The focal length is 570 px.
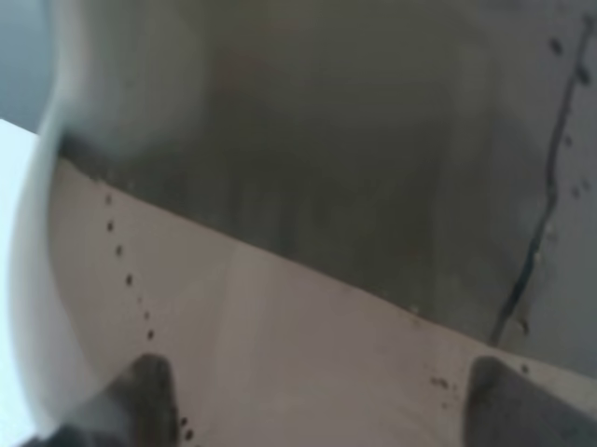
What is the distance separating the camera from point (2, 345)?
0.746 feet
